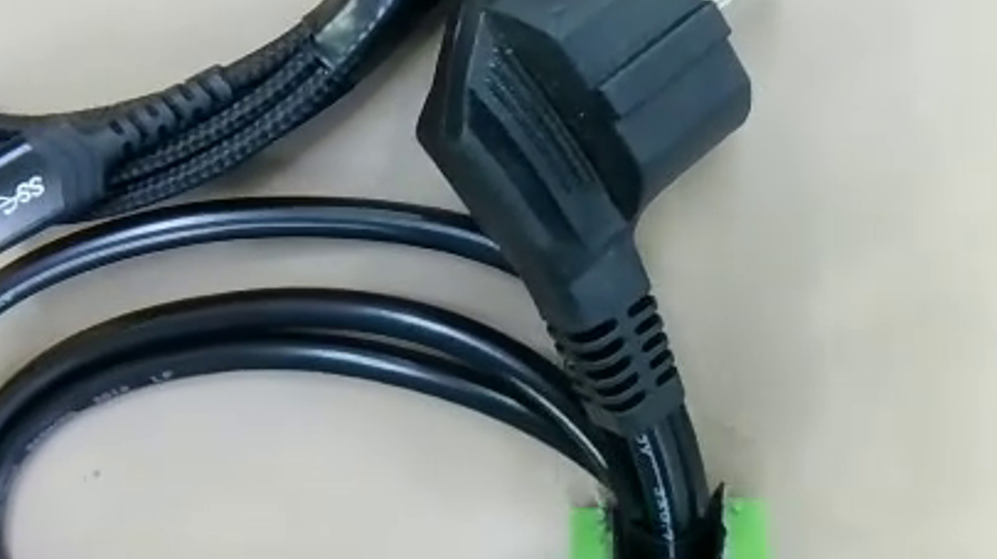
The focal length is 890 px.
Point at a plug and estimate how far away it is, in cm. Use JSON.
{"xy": [592, 75], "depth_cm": 10.3}
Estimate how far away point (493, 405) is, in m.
0.148
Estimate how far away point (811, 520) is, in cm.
15.4
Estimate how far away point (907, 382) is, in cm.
14.4
